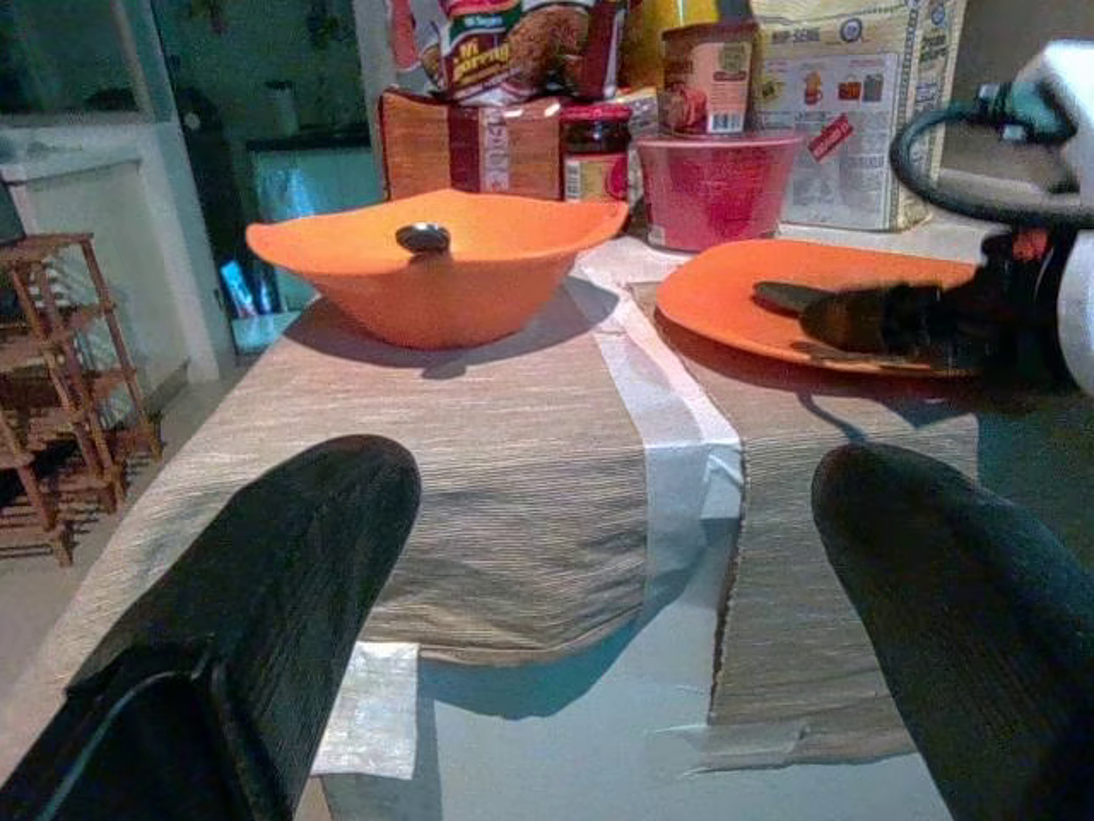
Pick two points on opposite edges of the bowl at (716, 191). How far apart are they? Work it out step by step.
Physical size ≈ 10.1 cm
Opposite edges: (646, 196), (784, 187)
Size in pixels = √((784 - 646)² + (196 - 187)²) = 138 px
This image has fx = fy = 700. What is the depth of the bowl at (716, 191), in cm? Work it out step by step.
Distance from the camera = focal length · physical size / size in pixels = 700 · 10.1 / 138 = 51.2 cm
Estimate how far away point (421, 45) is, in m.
0.590
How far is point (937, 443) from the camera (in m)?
0.261
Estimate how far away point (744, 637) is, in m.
0.310
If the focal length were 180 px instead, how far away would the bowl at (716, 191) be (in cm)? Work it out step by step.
Distance from the camera = focal length · physical size / size in pixels = 180 · 10.1 / 138 = 13.2 cm
